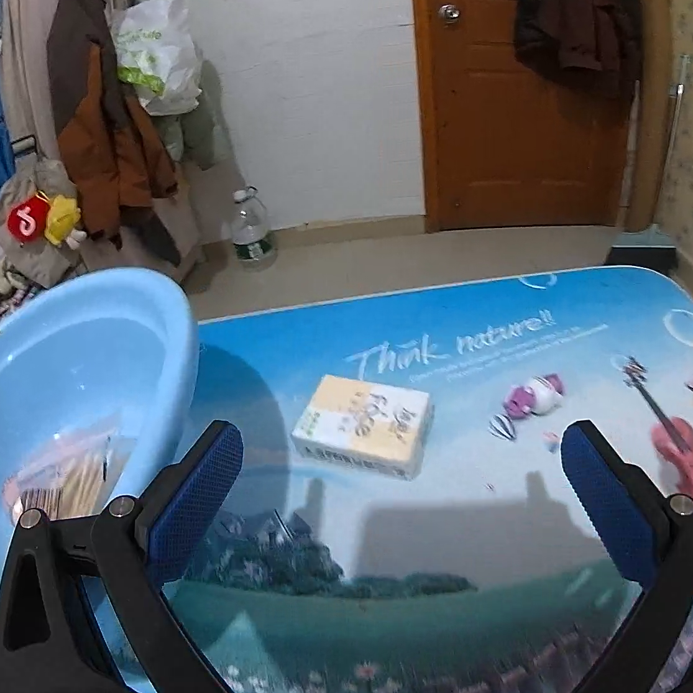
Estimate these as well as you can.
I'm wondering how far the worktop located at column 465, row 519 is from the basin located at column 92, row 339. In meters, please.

Straight line: 0.256 meters.

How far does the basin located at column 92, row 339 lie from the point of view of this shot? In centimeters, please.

Somewhere near 19.6 centimeters.

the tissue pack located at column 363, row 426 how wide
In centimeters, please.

Probably around 6.6 centimeters.

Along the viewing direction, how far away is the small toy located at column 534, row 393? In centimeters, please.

Close to 20.2 centimeters.

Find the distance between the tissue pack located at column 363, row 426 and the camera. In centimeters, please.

Its depth is about 18.6 centimeters.

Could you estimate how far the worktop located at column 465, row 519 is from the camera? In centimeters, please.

Close to 16.3 centimeters.

